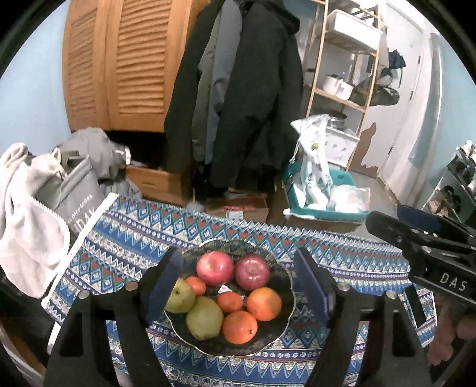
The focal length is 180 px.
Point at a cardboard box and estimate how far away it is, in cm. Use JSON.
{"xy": [252, 208], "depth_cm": 81.9}
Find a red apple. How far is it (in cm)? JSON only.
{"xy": [214, 265], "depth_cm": 32.4}
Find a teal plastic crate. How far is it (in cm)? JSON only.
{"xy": [339, 176], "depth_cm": 77.5}
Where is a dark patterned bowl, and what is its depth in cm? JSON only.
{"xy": [270, 331], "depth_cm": 26.2}
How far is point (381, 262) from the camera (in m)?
0.41
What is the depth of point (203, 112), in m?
0.52
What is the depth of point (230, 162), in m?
0.58
